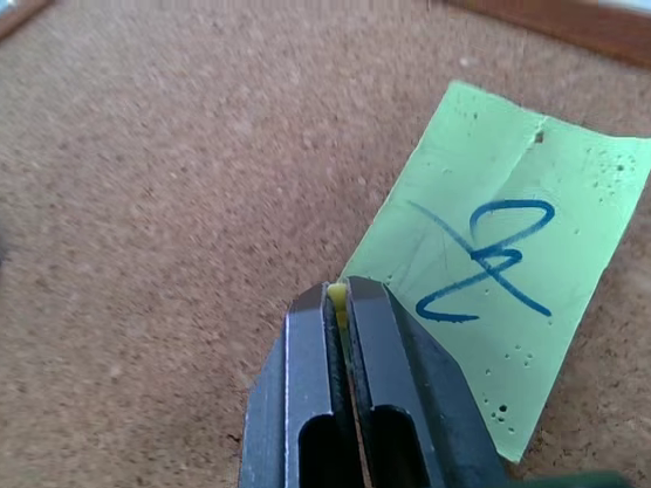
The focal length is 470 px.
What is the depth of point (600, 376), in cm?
10.5
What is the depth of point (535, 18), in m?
0.15
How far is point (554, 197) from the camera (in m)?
0.12
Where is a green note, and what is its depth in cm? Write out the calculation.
Position in the image: (494, 233)
Edges: (382, 208), (588, 301)
Size in the image = sqrt((588 - 382)^2 + (301 - 208)^2) = 226 px
Real size ≈ 5.6 cm
Depth = focal length * real size / size in the image = 470 * 5.6 / 226 = 11.6 cm
